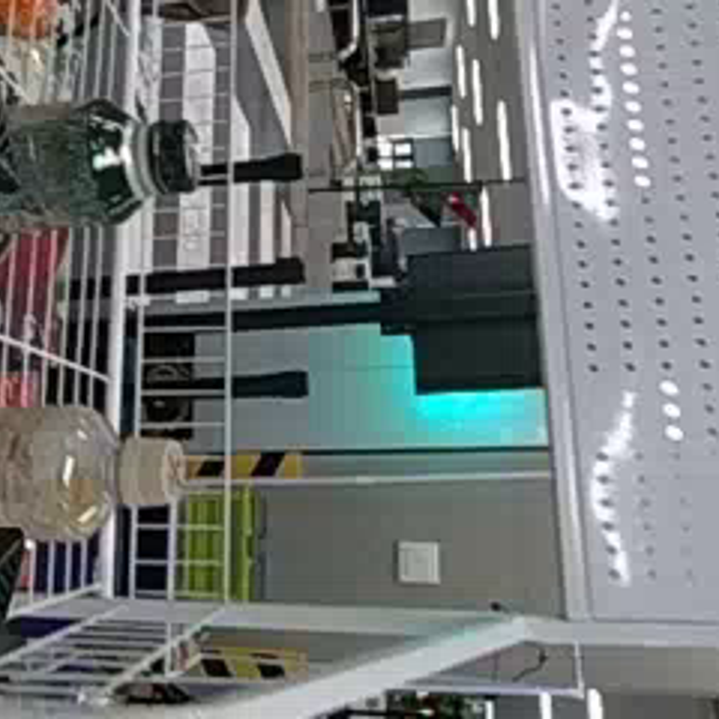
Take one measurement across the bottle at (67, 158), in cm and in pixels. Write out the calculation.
Actual size ~ 6.0 cm
Opposite edges: (63, 105), (72, 222)
Apparent size = sqrt((72 - 63)**2 + (222 - 105)**2) = 117 px
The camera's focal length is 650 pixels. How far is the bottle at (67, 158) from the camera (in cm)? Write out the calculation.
Depth = focal length * actual size / apparent size = 650 * 6.0 / 117 = 33.3 cm
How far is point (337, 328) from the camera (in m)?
2.186
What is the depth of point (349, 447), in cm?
207.8
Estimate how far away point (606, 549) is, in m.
0.441
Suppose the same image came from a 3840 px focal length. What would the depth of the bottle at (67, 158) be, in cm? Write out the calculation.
Depth = focal length * actual size / apparent size = 3840 * 6.0 / 117 = 196.9 cm
